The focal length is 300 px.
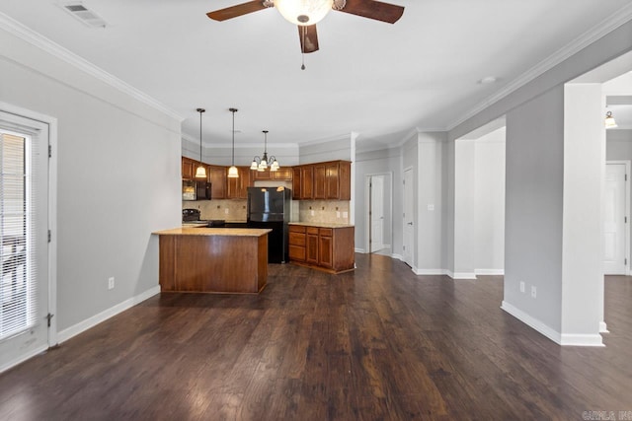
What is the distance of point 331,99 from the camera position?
13.1 feet

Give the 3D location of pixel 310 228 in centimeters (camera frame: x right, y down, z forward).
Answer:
(-11, 36, 596)

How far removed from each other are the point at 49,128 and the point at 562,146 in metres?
4.63

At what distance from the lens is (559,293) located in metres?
2.76

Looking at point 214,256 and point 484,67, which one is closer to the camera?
point 484,67

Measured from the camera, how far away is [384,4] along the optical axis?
154cm

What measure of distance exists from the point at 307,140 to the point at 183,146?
2.55m

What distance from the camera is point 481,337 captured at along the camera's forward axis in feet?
9.48

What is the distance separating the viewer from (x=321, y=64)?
9.81ft

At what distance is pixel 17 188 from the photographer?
2.41 m

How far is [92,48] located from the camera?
2713mm

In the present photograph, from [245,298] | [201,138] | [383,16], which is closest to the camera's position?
[383,16]

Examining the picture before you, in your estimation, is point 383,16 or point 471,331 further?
point 471,331

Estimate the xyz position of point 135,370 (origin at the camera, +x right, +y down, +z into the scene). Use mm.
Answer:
(-1389, 1233, 2297)

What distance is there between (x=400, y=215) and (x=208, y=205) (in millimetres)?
4547

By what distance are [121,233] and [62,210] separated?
795 millimetres

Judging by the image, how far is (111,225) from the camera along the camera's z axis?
3.36 meters

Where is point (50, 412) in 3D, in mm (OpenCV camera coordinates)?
(-1624, 1240, 1826)

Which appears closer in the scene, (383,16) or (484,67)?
(383,16)

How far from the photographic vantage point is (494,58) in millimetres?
2852

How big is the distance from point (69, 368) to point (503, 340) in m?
3.73

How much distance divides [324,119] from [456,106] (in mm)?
2008

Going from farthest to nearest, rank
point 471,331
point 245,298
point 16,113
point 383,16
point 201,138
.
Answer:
point 201,138 → point 245,298 → point 471,331 → point 16,113 → point 383,16
